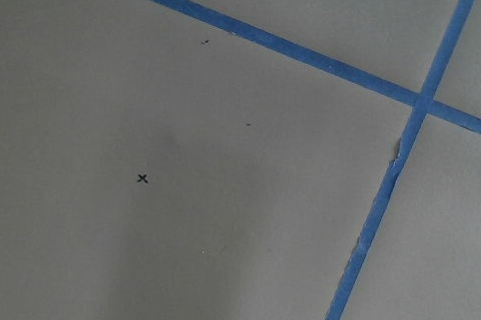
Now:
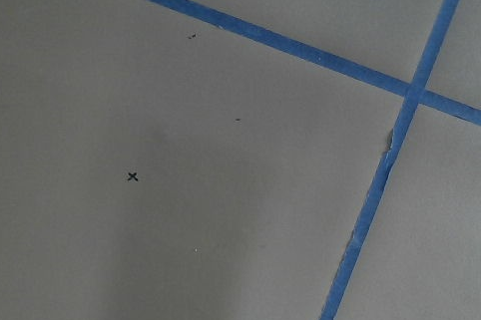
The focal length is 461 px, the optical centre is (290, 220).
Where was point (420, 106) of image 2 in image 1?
[428, 116]
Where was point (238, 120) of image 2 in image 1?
[248, 125]
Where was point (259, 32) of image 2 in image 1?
[272, 39]
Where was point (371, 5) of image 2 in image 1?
[382, 15]
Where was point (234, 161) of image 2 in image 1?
[243, 166]
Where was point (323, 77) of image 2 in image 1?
[333, 85]
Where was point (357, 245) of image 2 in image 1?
[363, 252]
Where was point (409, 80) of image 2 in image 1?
[418, 90]
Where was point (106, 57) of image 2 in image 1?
[119, 60]
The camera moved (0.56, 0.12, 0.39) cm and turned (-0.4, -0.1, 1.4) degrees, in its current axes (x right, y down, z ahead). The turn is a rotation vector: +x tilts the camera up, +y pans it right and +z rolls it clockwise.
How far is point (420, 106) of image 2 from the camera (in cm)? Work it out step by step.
Match in image 1: (428, 116)
Lens distortion: small
Without the rotation = (428, 116) rotated by (0.4, 0.1, -1.4) degrees = (426, 109)
Disparity in x = 426 - 420 = 6 px, too small to triangulate
Estimated depth ~ 32.8 cm
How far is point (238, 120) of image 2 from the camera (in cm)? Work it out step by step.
Match in image 1: (248, 125)
Lens distortion: small
Without the rotation = (248, 125) rotated by (0.4, 0.1, -1.4) degrees = (246, 123)
Disparity in x = 246 - 238 = 8 px, too small to triangulate
Estimated depth ~ 32.8 cm
